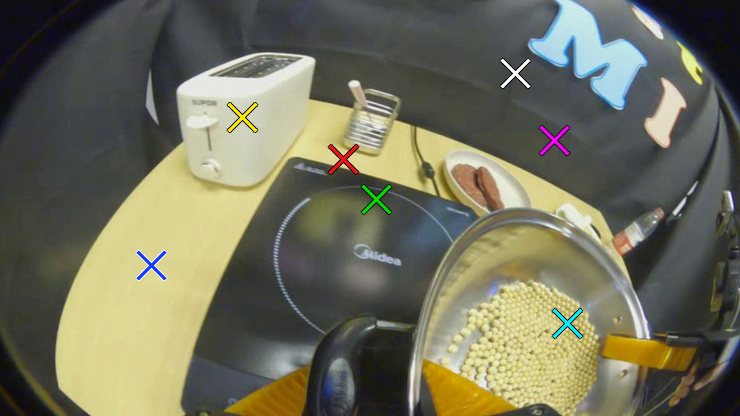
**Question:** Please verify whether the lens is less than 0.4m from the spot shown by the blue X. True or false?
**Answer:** true

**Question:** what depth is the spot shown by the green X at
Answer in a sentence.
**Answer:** The distance from the camera to the spot shown by the green X is 0.288m.

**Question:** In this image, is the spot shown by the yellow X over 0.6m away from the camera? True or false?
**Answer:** false

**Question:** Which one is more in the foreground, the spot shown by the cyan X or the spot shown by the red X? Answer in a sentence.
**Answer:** Weighing the spot shown by the cyan X against the spot shown by the red X for camera distance, the nearer is the spot shown by the cyan X.

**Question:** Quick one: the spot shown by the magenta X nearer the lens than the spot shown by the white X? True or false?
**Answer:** false

